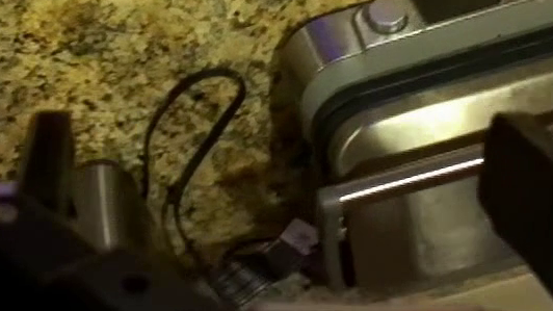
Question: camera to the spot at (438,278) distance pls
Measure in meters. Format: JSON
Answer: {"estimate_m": 0.749}

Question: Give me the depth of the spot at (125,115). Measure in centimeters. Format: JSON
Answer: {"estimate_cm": 72.6}

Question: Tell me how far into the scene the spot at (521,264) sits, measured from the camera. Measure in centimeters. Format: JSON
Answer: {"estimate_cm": 75.7}

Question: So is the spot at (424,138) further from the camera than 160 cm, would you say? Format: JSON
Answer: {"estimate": false}

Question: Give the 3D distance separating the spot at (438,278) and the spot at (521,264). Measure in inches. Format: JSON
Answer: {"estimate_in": 3.0}

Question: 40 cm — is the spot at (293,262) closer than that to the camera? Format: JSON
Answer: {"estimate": false}

